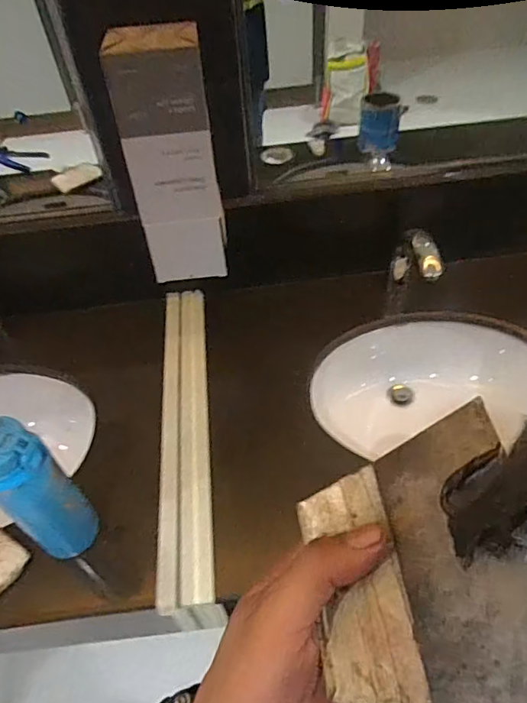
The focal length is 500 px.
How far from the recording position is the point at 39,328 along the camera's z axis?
41.43 inches

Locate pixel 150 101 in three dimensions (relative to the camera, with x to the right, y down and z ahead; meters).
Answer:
(-0.146, -0.324, 0.649)

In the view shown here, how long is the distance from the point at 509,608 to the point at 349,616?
6.3 centimetres

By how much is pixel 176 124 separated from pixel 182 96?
36mm

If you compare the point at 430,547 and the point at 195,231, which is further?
the point at 195,231

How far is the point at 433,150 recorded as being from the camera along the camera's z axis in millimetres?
1688

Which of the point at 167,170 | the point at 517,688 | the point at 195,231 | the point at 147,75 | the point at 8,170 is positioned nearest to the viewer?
the point at 517,688

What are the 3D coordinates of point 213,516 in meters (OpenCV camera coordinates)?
(-0.073, 0.240, 0.728)

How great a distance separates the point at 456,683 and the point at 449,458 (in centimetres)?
8.1

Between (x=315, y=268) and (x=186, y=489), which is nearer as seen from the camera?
(x=186, y=489)

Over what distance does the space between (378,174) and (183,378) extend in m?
0.559

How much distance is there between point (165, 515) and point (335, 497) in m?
0.542

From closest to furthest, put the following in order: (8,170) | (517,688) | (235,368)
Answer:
(517,688), (235,368), (8,170)

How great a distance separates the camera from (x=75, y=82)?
2.392ft

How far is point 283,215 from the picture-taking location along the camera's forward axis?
101.0 cm

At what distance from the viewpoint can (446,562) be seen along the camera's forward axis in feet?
0.644

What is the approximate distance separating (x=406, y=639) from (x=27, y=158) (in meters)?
1.646

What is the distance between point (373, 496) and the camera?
0.227 metres

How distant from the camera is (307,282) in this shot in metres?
1.047

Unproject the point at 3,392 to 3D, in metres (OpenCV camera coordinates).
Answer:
(-0.535, 0.084, 1.029)

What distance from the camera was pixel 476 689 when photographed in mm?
172

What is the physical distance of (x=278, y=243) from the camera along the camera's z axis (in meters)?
1.020

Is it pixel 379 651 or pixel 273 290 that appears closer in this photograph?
pixel 379 651
